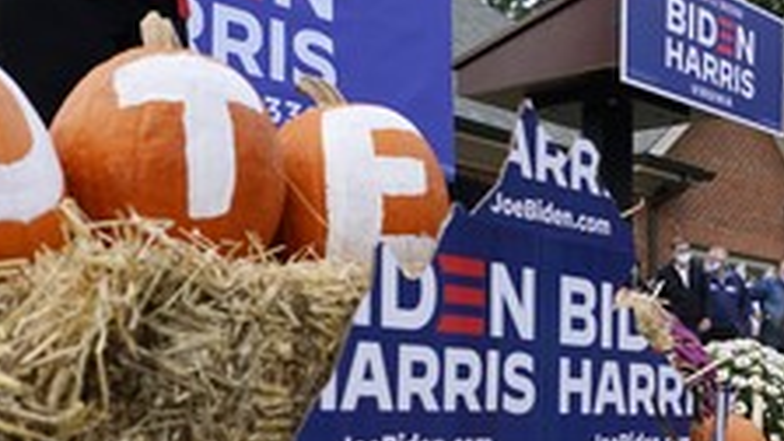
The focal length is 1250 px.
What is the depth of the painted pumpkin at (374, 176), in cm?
220.1
